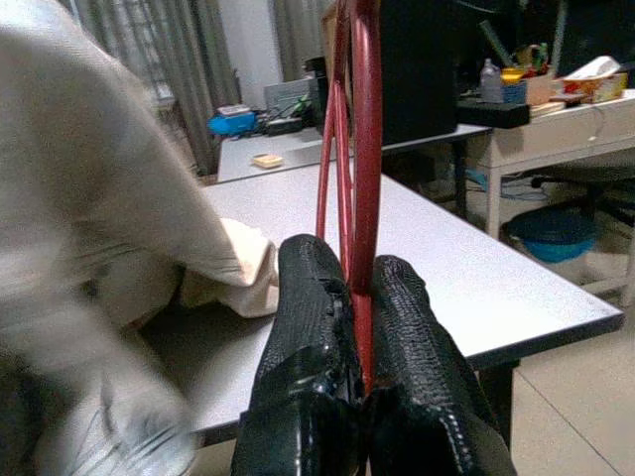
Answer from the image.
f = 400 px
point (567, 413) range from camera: 987 mm
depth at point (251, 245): 351 mm
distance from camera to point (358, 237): 71 mm
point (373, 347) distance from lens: 68 mm
